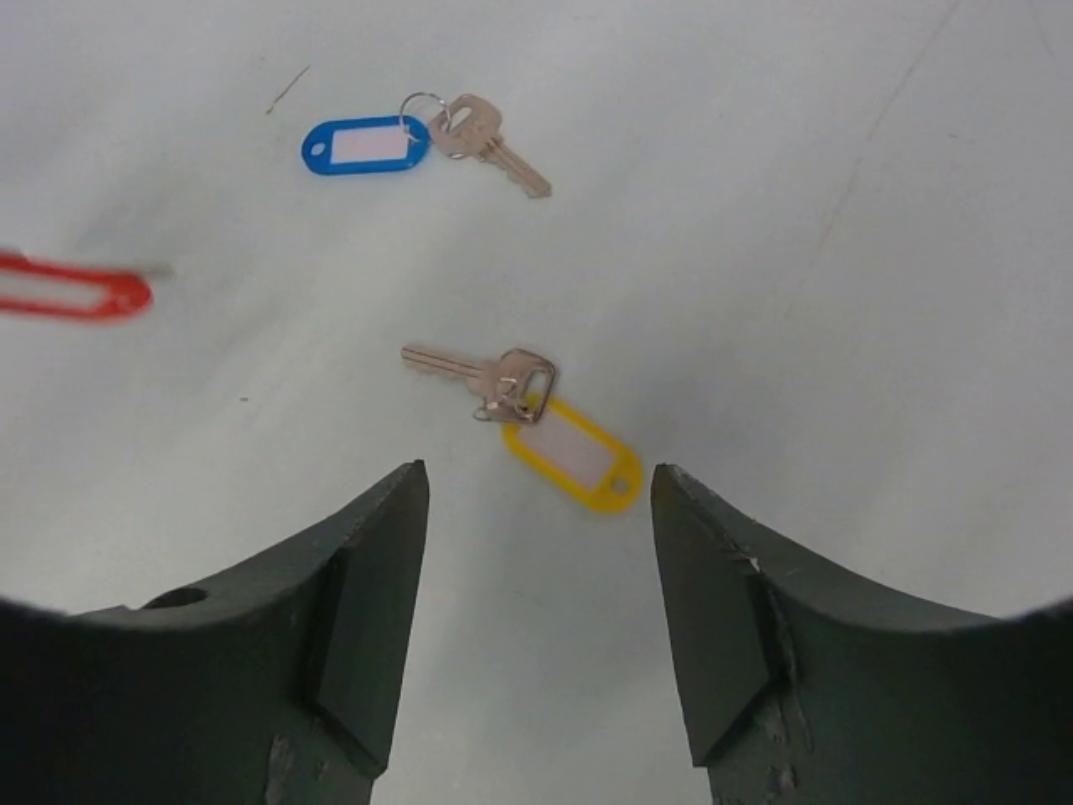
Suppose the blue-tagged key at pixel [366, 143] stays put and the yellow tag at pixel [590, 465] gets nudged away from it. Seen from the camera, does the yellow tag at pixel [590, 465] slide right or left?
right

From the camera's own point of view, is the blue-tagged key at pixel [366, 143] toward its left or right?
left

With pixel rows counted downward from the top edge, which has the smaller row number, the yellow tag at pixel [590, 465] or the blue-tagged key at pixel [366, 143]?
the blue-tagged key

